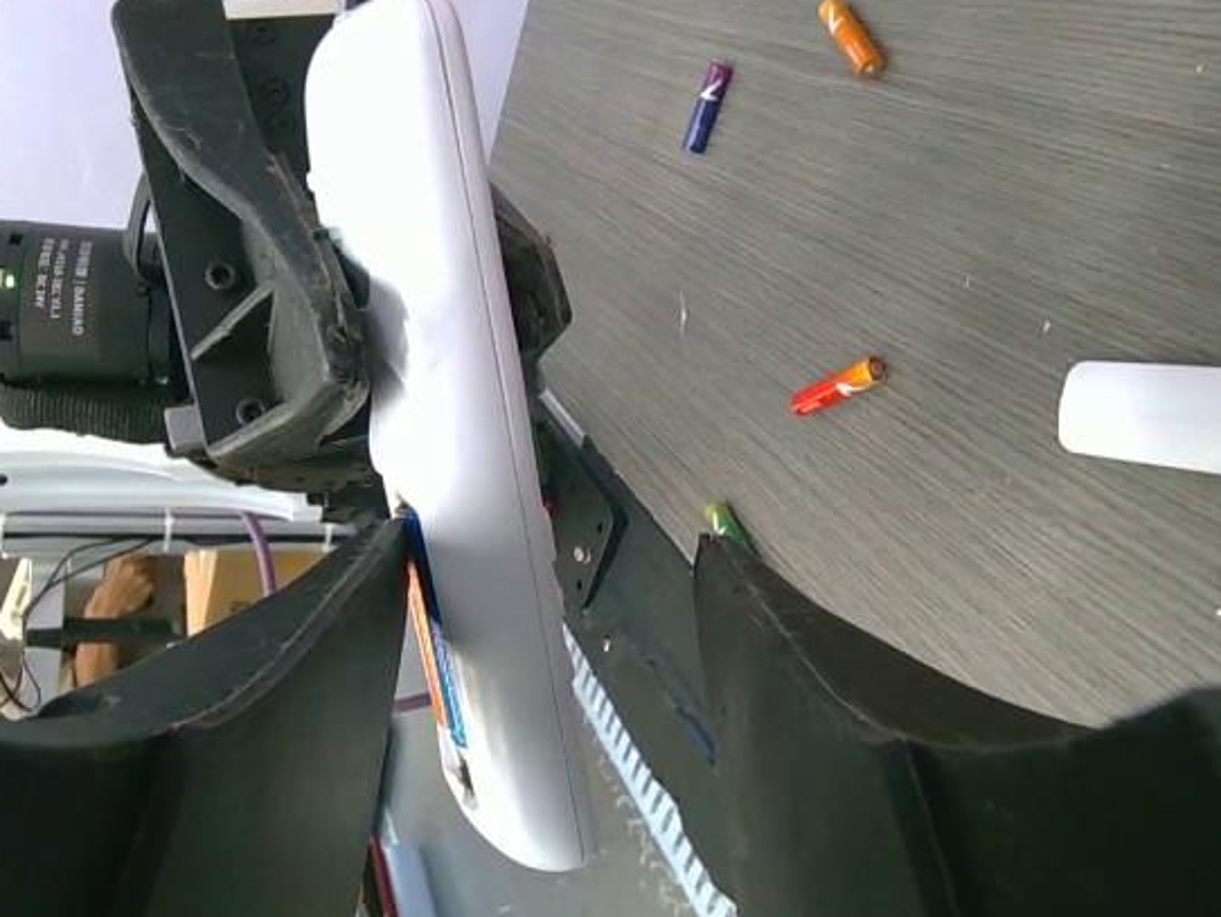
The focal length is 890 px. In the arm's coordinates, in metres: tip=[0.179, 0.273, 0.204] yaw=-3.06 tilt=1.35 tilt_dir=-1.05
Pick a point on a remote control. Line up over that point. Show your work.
Remote control: pixel (453, 438)
Spot straight below the gripper: (1177, 570)
Offset right in the picture ≈ 0.018 m (measured in the arm's xy plane; from this camera angle, the point appears left of the landing spot)
Offset up in the picture ≈ 0.012 m
Picture right, in the arm's axes = (cos(yaw), sin(yaw)) = (cos(-3.06), sin(-3.06)) = (-0.997, -0.082)
Picture up, in the arm's axes = (-sin(yaw), cos(yaw)) = (0.082, -0.997)
Move = offset right * picture right + offset up * picture up = 0.018 * (-0.997, -0.082) + 0.012 * (0.082, -0.997) = (-0.017, -0.013) m
New position = tip + move = (0.179, 0.273) + (-0.017, -0.013) = (0.162, 0.260) m
Distance to move = sqrt((-0.017)^2 + (-0.013)^2) = 0.021 m
Lined up already (within 0.02 m)? 0.021 >= 0.02, so no
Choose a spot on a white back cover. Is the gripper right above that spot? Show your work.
White back cover: pixel (1172, 420)
Spot straight below the gripper: (1177, 570)
Offset right in the picture ≈ 0.008 m
Offset up in the picture ≈ 0.038 m
Picture right, in the arm's axes = (cos(yaw), sin(yaw)) = (cos(-3.06), sin(-3.06)) = (-0.997, -0.082)
Picture up, in the arm's axes = (-sin(yaw), cos(yaw)) = (0.082, -0.997)
Move = offset right * picture right + offset up * picture up = 0.008 * (-0.997, -0.082) + 0.038 * (0.082, -0.997) = (-0.005, -0.039) m
New position = tip + move = (0.179, 0.273) + (-0.005, -0.039) = (0.174, 0.234) m
Distance to move = sqrt((-0.005)^2 + (-0.039)^2) = 0.039 m
Lined up (within 0.02 m)? 0.039 >= 0.02, so no
